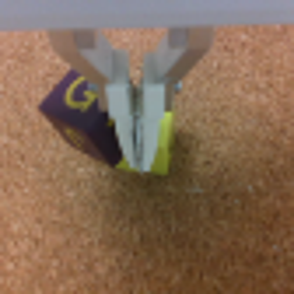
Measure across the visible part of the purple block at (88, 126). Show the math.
Physical span ~ 5.0 cm
Edge pixels: (56, 89), (118, 160)
Span in the image = sqrt((118 - 56)**2 + (160 - 89)**2) = 94 px
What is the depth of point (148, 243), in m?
0.204
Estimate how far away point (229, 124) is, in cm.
24.0
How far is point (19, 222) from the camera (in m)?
0.216
